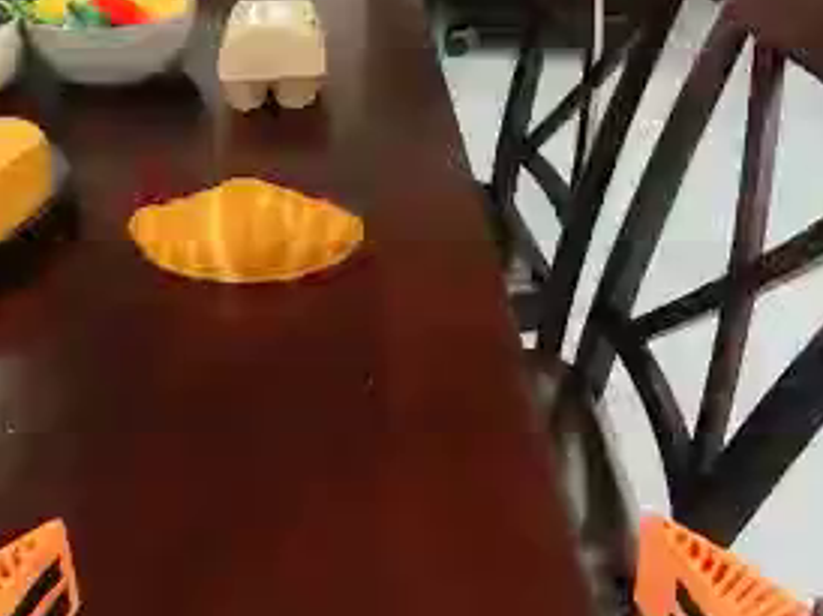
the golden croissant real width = 63 mm
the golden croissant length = 145 mm
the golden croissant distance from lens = 428 mm
